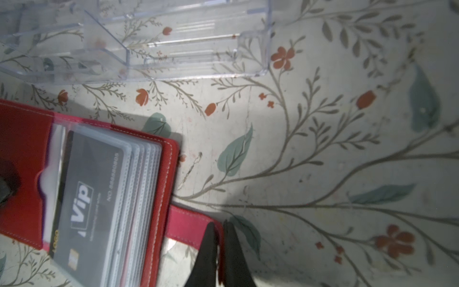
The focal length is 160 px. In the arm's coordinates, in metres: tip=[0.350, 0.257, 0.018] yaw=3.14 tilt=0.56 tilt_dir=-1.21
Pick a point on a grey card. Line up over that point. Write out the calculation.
Grey card: pixel (82, 248)
Spot straight below the gripper: (223, 233)
Error right in the image ≈ -0.087 m
Error up in the image ≈ -0.012 m
Image right, in the arm's axes = (cos(yaw), sin(yaw)) = (cos(3.14), sin(3.14)) = (-1.000, 0.002)
Image up, in the arm's axes = (-sin(yaw), cos(yaw)) = (-0.002, -1.000)
Move = error right × image right + error up × image up = -0.087 × (-1.000, 0.002) + (-0.012) × (-0.002, -1.000) = (0.087, 0.012) m
Goal = tip + move = (0.350, 0.257) + (0.087, 0.012) = (0.437, 0.269) m
Length of the move = √(0.087² + 0.012²) = 0.088 m
Lined up before the move (within 0.02 m)? 0.088 ≥ 0.02, so no
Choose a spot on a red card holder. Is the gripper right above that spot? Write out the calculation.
Red card holder: pixel (192, 221)
Spot straight below the gripper: (223, 233)
Error right in the image ≈ -0.022 m
Error up in the image ≈ 0.002 m
Image right, in the arm's axes = (cos(yaw), sin(yaw)) = (cos(3.14), sin(3.14)) = (-1.000, 0.002)
Image up, in the arm's axes = (-sin(yaw), cos(yaw)) = (-0.002, -1.000)
Move = error right × image right + error up × image up = -0.022 × (-1.000, 0.002) + 0.002 × (-0.002, -1.000) = (0.022, -0.002) m
Goal = tip + move = (0.350, 0.257) + (0.022, -0.002) = (0.372, 0.255) m
Length of the move = √(0.022² + (-0.002)²) = 0.022 m
Lined up (within 0.02 m)? 0.022 ≥ 0.02, so no
